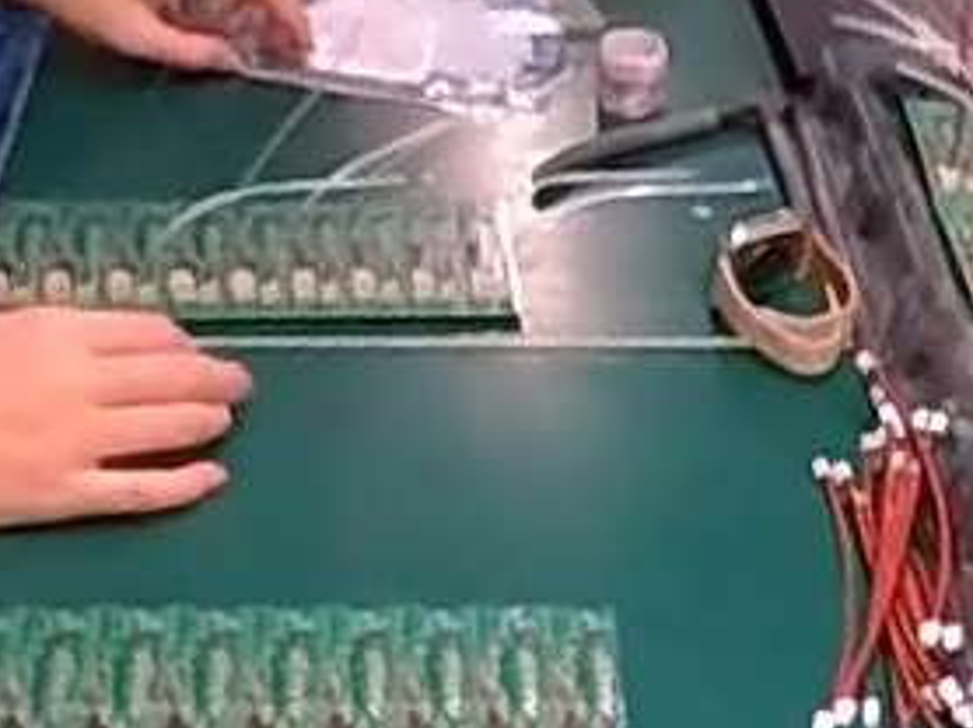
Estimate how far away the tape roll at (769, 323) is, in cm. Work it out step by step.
Endpoints: (787, 208), (787, 373)
Physical size ≈ 6.2 cm
Size in the image = 373 - 208 = 165 px
Focal length ≈ 1970 px
Depth = focal length × physical size / size in the image = 1970 × 6.2 / 165 = 74.0 cm
